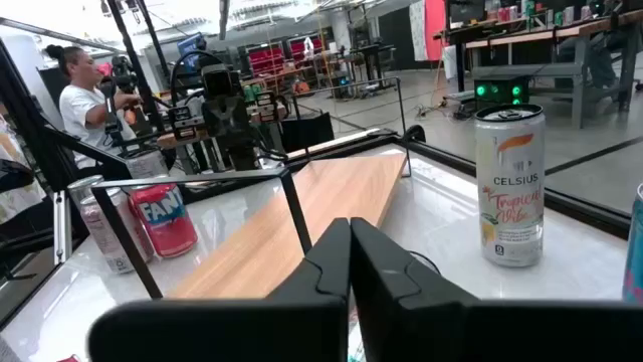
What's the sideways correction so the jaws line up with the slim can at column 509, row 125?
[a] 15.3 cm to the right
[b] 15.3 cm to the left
[a] 15.3 cm to the right
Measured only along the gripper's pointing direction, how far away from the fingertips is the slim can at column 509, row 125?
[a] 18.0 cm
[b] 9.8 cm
[a] 18.0 cm
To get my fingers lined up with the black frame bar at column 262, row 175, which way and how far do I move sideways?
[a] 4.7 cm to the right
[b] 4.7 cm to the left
[b] 4.7 cm to the left
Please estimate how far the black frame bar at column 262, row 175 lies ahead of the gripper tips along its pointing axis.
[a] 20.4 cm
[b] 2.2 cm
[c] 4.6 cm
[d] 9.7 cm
[d] 9.7 cm
